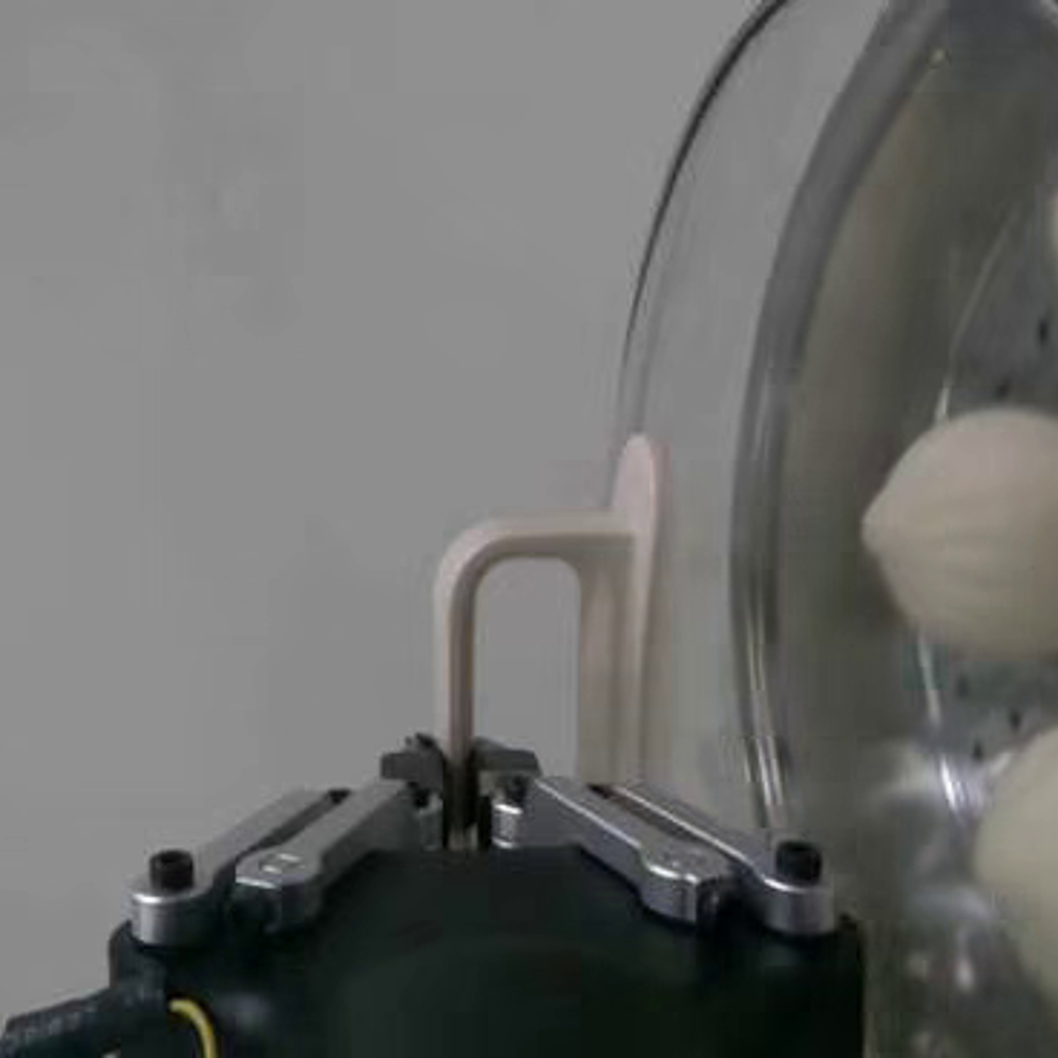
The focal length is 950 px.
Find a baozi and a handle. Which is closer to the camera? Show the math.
Baozi: at (996, 533), depth ≈ 26.8 cm
Handle: at (518, 619), depth ≈ 53.7 cm
Compare the depths: 26.8 < 53.7
Closer to the camera: baozi
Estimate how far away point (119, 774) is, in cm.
54.5
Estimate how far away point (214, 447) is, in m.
0.526
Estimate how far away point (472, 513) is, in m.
0.530
